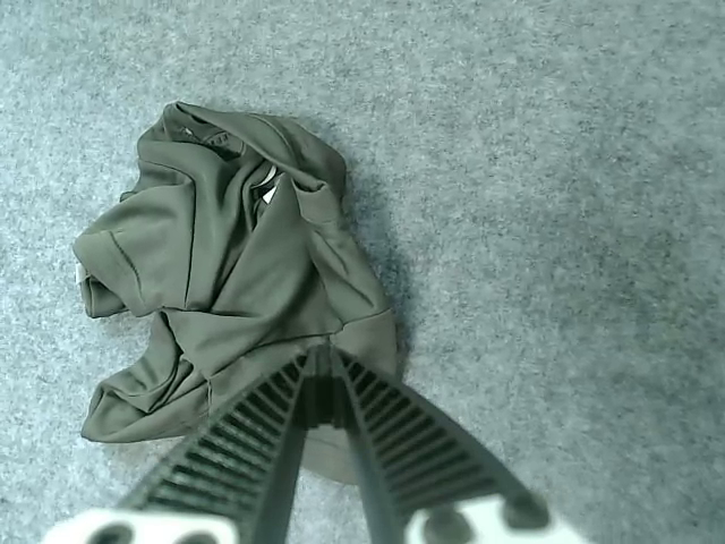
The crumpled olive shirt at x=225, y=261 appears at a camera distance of 11.4 in.
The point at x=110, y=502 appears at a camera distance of 12.5 in.
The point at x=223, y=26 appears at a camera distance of 14.0 in.
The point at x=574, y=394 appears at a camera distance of 11.1 in.
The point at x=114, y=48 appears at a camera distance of 14.5 in.
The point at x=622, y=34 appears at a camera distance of 12.1 in.
